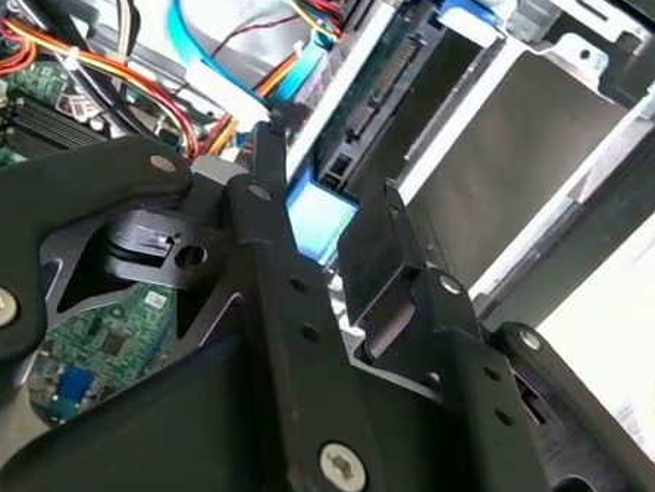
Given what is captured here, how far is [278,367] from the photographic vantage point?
7.5cm

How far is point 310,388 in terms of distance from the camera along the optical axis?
0.074m

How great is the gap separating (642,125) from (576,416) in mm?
108

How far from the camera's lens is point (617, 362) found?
0.466 meters

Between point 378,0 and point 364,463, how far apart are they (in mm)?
156

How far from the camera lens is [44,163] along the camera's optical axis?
0.090m

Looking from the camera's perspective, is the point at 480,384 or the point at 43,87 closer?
the point at 480,384

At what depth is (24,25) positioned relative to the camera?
222 millimetres

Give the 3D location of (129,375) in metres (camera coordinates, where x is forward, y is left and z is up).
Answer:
(0.432, 0.150, -0.098)

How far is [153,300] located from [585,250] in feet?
0.942

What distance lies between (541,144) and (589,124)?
29 millimetres

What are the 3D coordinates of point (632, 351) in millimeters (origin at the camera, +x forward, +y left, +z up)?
(461, -230, -80)

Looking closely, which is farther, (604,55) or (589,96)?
(589,96)

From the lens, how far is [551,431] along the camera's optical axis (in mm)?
112

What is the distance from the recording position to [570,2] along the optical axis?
0.523 ft

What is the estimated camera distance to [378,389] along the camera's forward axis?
90 mm

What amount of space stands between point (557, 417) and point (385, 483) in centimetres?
5.7

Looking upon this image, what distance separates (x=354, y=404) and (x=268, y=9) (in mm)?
281

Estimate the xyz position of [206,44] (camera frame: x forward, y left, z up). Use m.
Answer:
(0.320, 0.069, 0.114)

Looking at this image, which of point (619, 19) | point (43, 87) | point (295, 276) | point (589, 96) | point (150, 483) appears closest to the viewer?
point (150, 483)

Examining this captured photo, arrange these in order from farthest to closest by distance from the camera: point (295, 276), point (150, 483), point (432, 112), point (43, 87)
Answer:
1. point (43, 87)
2. point (432, 112)
3. point (295, 276)
4. point (150, 483)

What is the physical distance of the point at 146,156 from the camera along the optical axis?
0.107 meters

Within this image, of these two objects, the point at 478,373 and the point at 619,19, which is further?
the point at 619,19
